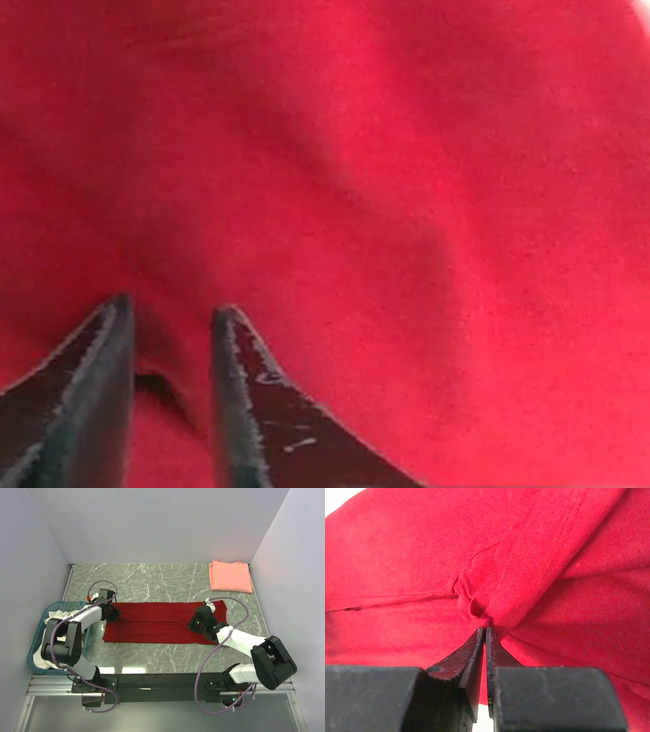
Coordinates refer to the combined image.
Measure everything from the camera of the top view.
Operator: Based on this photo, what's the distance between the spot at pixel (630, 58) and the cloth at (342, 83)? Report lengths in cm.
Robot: About 6.6 centimetres.
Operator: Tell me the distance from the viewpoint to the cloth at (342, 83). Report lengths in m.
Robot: About 0.156 metres.
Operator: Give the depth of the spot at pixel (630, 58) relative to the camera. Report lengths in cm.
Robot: That's 18.5 centimetres.
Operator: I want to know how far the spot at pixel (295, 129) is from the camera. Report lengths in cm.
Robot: 15.6 centimetres or so.
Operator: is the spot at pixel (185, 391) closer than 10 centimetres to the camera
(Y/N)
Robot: N.
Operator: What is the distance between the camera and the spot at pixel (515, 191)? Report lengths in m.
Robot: Roughly 0.190 metres.
